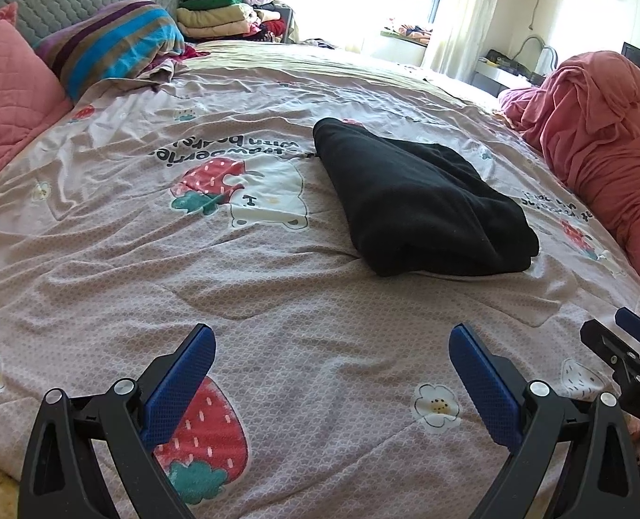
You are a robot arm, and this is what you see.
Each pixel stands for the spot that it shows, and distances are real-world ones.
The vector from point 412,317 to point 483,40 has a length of 340 cm.
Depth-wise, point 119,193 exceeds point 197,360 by 15 cm.
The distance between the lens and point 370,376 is 16 cm.
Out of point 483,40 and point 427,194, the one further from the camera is point 483,40.
